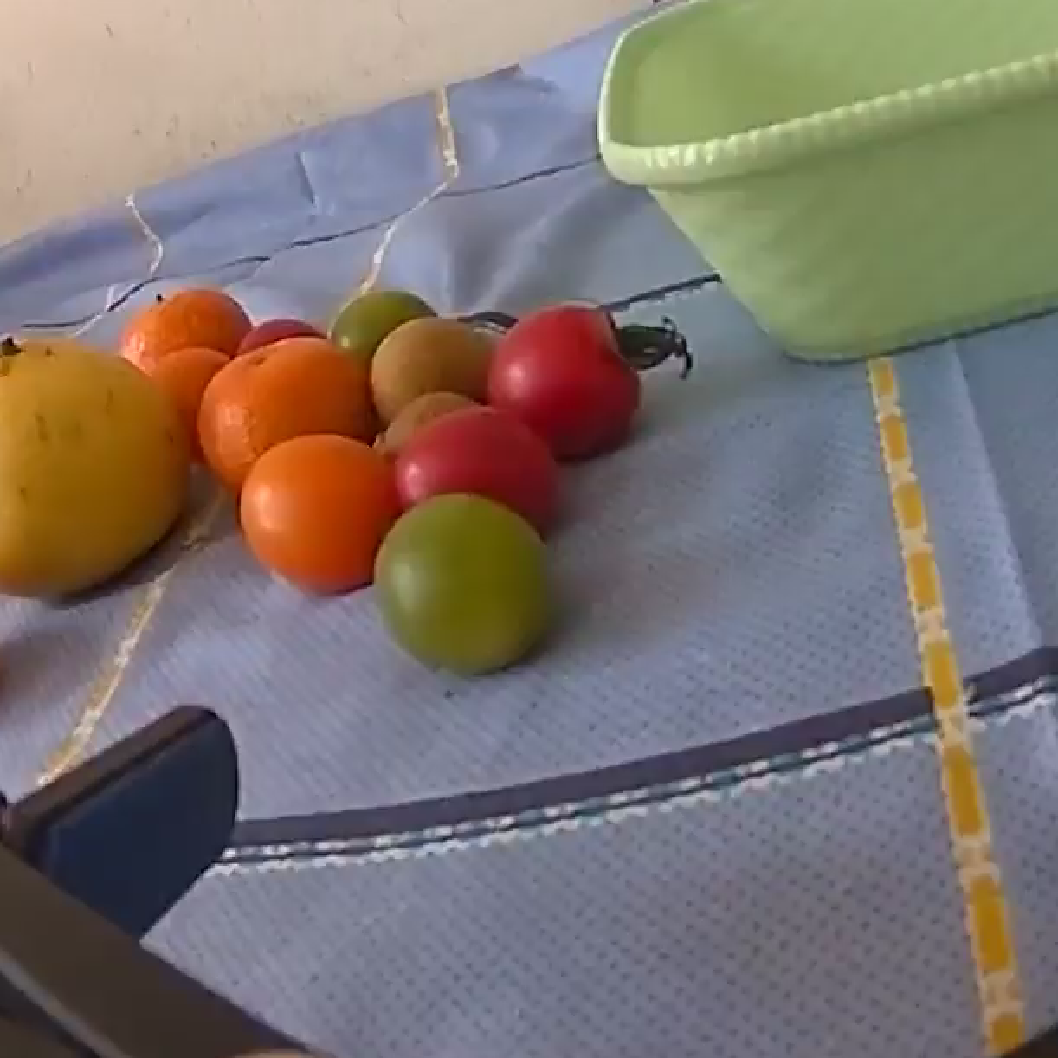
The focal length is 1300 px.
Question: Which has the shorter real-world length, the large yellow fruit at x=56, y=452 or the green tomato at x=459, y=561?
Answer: green tomato

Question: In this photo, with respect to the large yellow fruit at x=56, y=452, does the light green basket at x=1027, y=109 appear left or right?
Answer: right

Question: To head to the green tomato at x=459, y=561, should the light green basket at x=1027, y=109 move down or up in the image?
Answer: down

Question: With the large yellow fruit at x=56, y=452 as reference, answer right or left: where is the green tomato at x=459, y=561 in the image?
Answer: right

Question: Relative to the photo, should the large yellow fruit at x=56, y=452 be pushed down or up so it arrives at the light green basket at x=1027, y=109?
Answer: up

